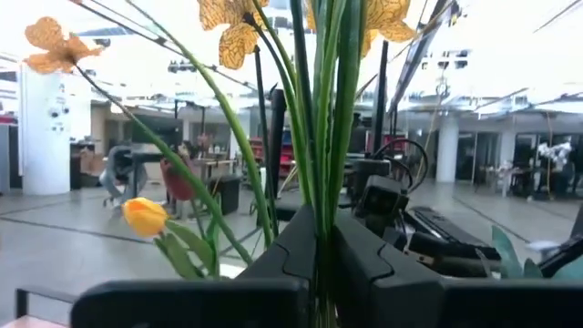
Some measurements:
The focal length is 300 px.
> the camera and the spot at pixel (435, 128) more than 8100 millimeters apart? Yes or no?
no
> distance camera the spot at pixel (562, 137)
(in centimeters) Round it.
434 centimeters from the camera.
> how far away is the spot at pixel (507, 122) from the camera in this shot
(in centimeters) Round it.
Looks like 444 centimeters.
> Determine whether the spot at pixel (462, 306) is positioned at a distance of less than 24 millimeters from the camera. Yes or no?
no
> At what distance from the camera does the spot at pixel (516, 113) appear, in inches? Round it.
About 174 inches.
